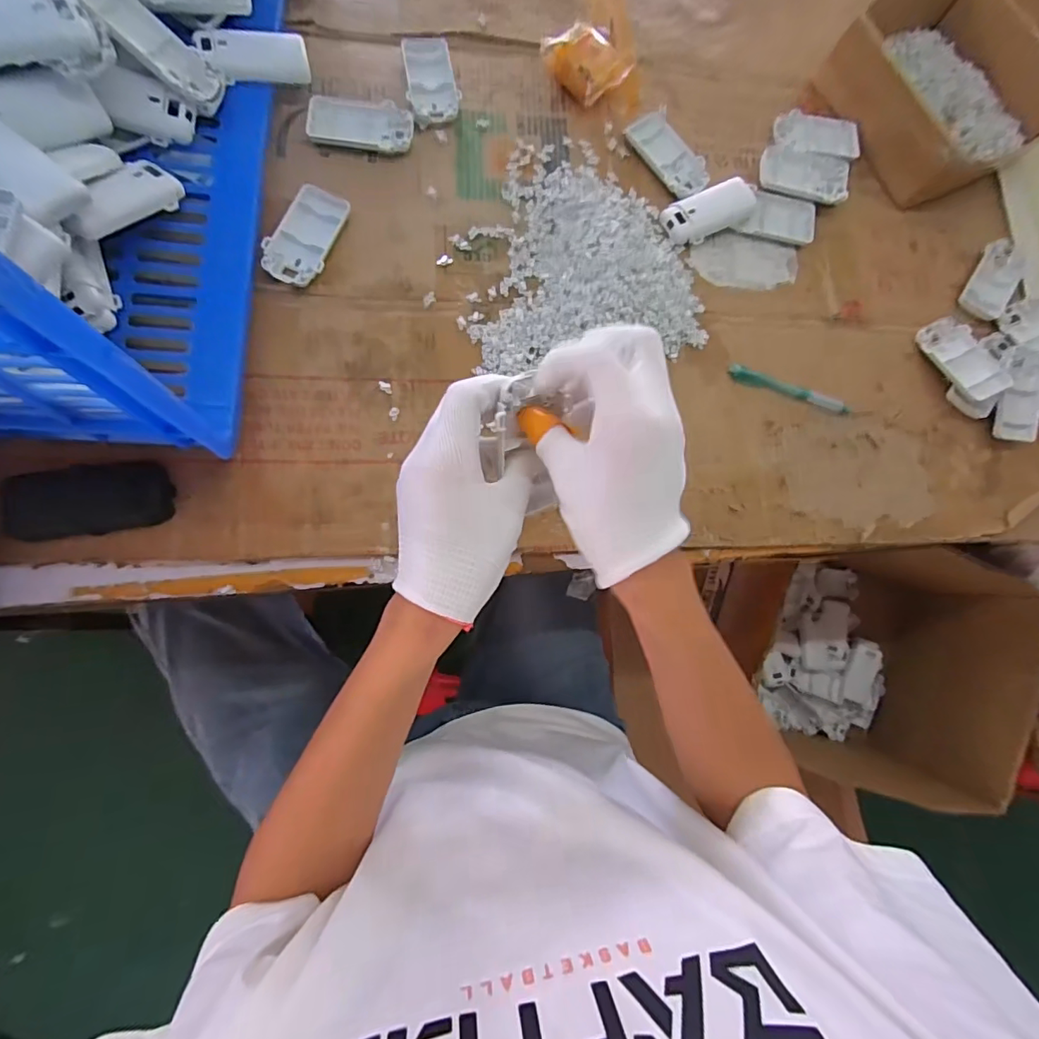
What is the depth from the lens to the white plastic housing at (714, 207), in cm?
52.6
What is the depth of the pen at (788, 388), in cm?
52.2
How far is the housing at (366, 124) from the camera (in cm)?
49.9
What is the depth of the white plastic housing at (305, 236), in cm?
46.8
